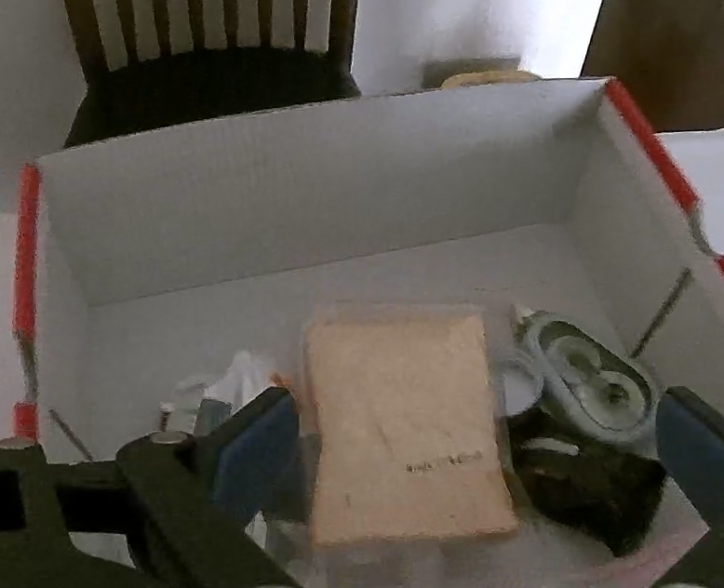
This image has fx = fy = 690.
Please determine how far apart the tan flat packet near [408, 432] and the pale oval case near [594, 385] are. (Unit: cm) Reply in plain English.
About 11 centimeters.

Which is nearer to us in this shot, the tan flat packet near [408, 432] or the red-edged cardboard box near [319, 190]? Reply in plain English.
The tan flat packet is closer to the camera.

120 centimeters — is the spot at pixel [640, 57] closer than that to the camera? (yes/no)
no

